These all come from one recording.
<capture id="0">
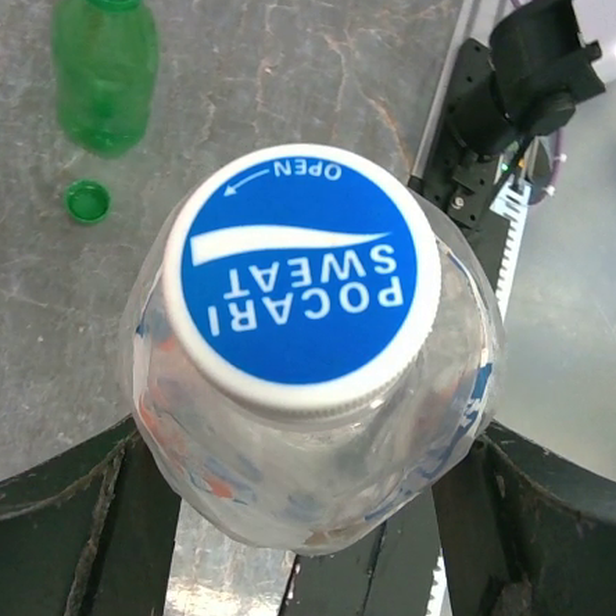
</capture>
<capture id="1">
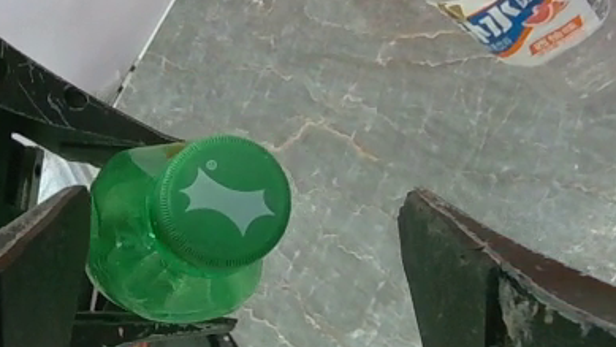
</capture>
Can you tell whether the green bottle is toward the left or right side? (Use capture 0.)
left

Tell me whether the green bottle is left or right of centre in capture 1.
left

